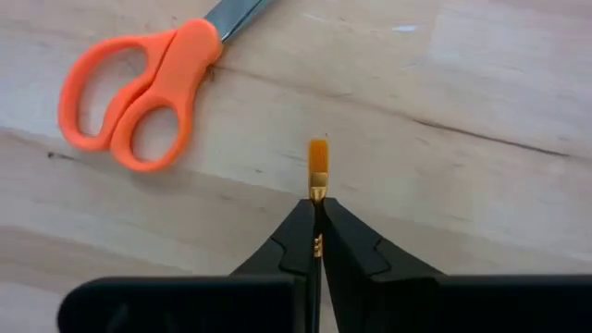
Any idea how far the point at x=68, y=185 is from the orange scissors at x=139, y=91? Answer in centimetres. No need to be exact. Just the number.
6
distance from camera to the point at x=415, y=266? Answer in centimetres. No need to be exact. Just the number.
6
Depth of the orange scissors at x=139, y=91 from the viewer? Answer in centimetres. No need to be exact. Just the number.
13
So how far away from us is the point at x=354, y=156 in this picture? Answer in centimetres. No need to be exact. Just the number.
13
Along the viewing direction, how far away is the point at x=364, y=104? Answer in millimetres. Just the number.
125
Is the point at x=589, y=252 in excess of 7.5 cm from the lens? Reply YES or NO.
YES
